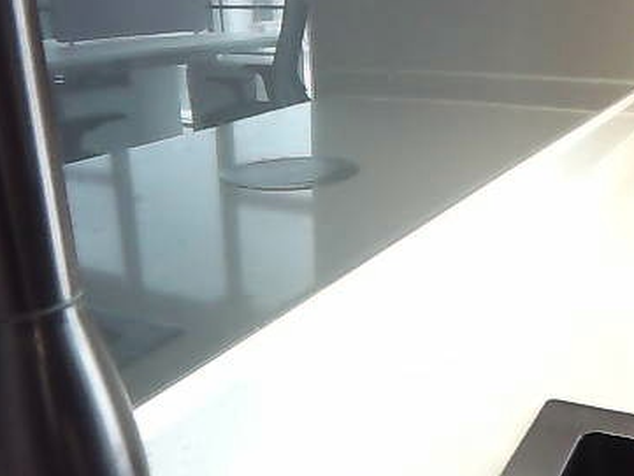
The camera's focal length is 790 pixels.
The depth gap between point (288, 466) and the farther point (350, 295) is 75 mm.
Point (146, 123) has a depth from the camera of 325 mm.
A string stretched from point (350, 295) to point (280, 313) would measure 47 mm.
